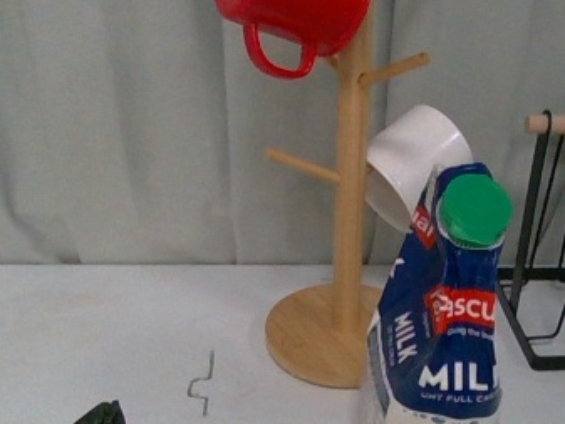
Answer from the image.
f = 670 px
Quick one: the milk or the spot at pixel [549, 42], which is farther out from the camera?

Measured from the camera, the farther of the spot at pixel [549, 42] and the milk is the spot at pixel [549, 42].

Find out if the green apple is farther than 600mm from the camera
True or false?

I can't find the green apple in this picture.

